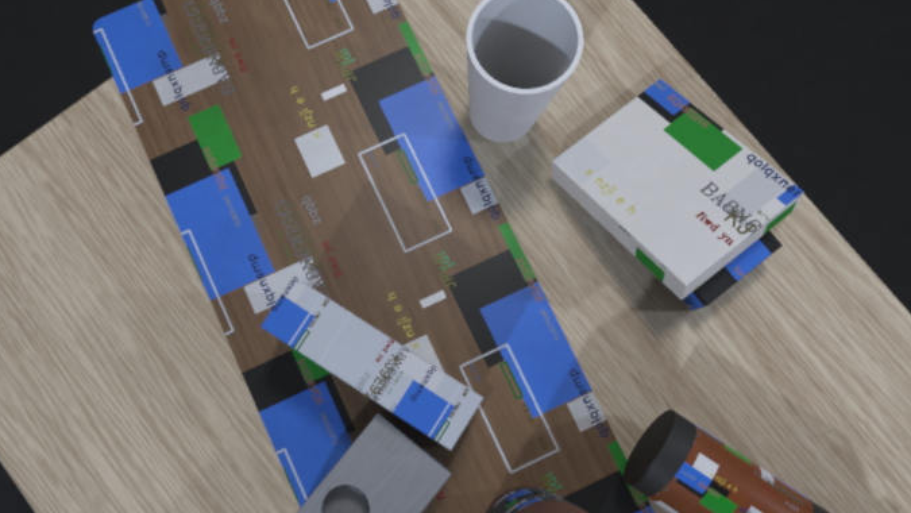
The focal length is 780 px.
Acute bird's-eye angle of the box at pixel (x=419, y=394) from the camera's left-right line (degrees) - 32°
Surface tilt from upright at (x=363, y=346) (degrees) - 90°
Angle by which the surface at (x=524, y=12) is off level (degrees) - 84°
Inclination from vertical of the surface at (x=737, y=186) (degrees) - 71°
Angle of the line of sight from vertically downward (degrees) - 12°
